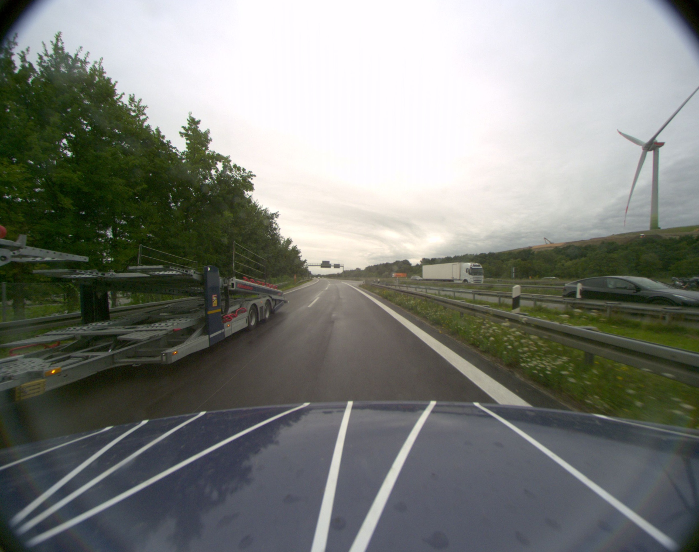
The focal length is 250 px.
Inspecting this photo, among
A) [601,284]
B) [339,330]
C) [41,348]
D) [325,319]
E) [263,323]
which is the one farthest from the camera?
[601,284]

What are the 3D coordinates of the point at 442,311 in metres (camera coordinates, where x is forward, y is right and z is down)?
(9.56, 3.58, 1.29)

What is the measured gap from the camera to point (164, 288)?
232 inches

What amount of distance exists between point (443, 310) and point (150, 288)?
316 inches

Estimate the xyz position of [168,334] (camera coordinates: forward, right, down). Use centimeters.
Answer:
(459, -341, 103)

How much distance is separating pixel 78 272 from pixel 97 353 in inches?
138

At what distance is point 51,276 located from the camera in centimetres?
283

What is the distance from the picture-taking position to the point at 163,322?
5716 mm

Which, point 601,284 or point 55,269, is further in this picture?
point 601,284

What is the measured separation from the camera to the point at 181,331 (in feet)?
15.0

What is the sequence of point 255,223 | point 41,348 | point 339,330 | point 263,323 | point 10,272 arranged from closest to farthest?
point 10,272
point 41,348
point 339,330
point 263,323
point 255,223

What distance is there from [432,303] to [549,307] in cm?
511

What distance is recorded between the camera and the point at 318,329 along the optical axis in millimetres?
7861

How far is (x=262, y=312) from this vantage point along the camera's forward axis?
8.13m

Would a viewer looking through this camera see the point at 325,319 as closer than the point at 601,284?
Yes

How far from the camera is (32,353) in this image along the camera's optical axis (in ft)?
12.6

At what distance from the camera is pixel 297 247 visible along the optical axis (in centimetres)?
5837

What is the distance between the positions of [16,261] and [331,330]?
6334 millimetres

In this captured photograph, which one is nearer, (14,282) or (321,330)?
(14,282)

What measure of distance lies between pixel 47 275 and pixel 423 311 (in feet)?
30.6

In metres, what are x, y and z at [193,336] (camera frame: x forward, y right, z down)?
(5.91, -3.79, 1.39)

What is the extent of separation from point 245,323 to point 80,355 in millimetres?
3085

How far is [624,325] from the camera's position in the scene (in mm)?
7637
